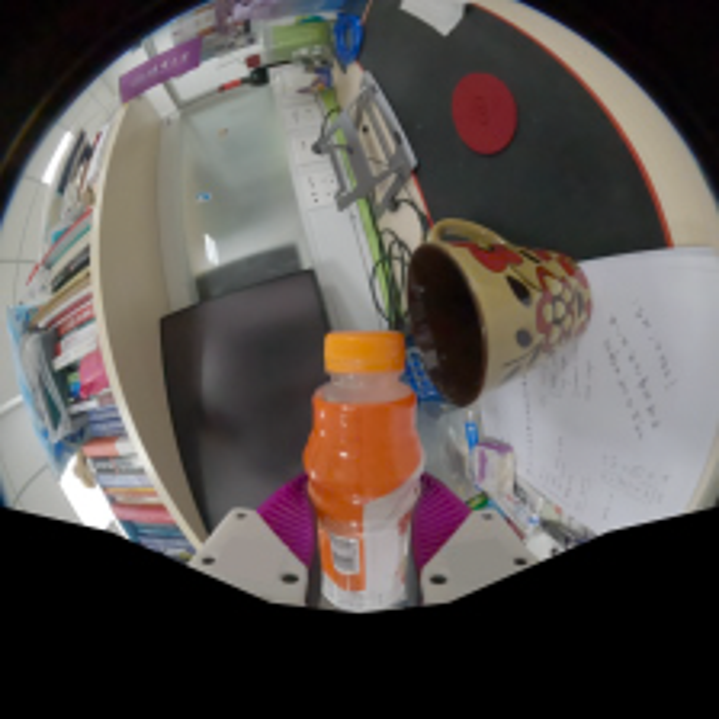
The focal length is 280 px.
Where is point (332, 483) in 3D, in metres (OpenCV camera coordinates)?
(-0.011, 0.046, 0.096)

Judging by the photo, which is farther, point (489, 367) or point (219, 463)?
point (219, 463)

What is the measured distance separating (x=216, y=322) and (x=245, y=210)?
0.261m

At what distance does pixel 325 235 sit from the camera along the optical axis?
522 mm

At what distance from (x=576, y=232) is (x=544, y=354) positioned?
0.093 m

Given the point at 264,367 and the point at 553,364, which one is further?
the point at 264,367

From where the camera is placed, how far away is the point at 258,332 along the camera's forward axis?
17.90 inches

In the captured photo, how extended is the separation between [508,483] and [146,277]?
2.168 feet

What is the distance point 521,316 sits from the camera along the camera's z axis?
4.29 inches

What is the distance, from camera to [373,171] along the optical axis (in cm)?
39.8

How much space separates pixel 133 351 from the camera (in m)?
0.330

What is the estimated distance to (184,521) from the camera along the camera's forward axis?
32.4 centimetres

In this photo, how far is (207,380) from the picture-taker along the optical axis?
428mm

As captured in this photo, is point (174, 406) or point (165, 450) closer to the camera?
point (165, 450)

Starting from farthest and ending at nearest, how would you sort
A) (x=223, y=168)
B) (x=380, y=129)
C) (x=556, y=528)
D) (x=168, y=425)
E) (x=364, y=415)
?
(x=223, y=168) > (x=168, y=425) > (x=380, y=129) > (x=556, y=528) > (x=364, y=415)

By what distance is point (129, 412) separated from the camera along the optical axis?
0.288m

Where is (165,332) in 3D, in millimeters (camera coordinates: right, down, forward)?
(-368, -48, 431)

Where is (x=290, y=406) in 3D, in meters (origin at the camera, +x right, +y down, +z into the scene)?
(-0.114, 0.078, 0.439)

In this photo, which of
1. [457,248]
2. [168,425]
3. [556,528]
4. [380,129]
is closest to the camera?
[457,248]

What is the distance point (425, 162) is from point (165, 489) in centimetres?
57.9

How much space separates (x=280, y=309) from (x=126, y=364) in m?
0.281

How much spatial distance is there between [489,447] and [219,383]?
418mm

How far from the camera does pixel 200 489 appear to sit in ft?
1.265
